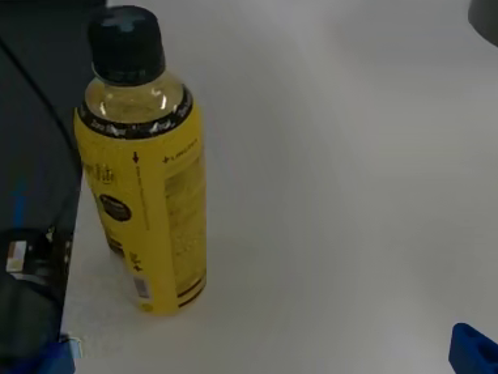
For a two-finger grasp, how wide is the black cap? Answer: Approximately 30 mm.
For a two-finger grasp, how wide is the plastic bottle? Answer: Approximately 59 mm.
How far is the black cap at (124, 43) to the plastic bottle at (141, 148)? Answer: Just about 48 mm.
